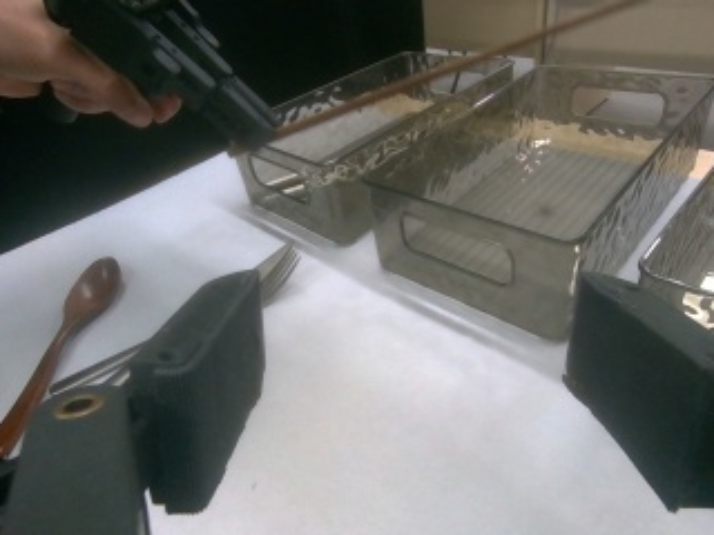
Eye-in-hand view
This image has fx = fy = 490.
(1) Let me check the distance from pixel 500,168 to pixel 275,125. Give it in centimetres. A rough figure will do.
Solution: 24cm
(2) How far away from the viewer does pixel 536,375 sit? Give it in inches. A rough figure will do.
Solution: 11in
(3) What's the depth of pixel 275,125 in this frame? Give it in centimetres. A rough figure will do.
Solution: 31cm
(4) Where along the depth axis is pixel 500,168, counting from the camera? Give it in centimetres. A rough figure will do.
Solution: 46cm
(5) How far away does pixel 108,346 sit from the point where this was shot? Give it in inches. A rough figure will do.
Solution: 14in
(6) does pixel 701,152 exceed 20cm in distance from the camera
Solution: yes
